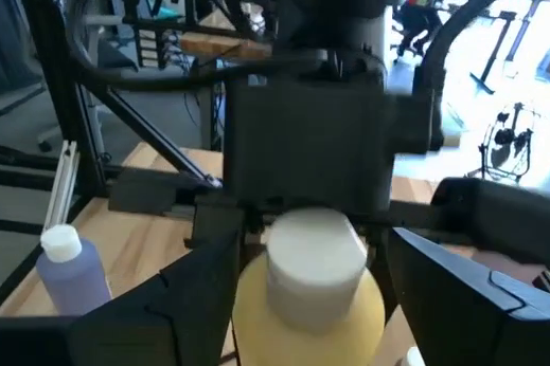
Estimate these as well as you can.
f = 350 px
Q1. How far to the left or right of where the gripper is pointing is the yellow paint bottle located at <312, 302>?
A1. 0.4 centimeters left or so.

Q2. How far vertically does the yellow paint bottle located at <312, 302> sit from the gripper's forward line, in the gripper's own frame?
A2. Approximately 0.5 centimeters down.

